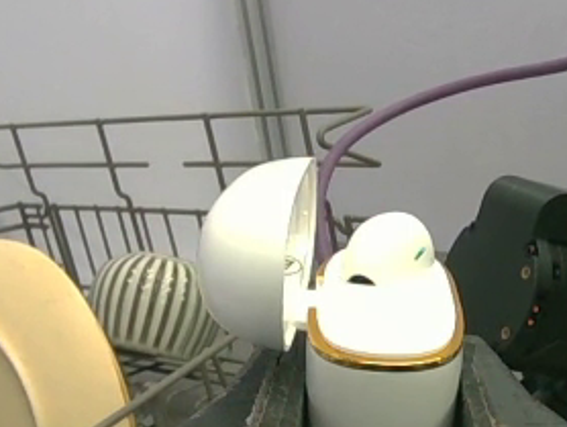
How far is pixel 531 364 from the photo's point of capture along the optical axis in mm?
269

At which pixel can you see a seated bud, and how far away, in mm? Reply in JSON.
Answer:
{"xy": [390, 248], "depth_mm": 127}

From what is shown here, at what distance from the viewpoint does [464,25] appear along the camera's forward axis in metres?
0.87

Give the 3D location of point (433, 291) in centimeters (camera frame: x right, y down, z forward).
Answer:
(2.3, 1.2, 12.0)

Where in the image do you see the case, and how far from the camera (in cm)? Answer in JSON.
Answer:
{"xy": [382, 403], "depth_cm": 10.6}

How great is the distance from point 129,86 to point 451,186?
0.38 metres

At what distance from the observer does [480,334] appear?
0.27 m

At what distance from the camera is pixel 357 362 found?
0.10 meters

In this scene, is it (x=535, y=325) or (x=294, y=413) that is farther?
(x=535, y=325)

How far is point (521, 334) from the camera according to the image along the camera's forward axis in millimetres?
257

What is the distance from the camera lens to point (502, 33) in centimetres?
84.2

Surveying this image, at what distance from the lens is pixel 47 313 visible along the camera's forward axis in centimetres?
39.3

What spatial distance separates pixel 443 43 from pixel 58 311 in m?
0.62

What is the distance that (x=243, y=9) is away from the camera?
40.93 inches

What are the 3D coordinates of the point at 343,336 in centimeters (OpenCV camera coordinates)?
(0.8, 1.7, 10.9)

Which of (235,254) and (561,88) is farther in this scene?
(561,88)
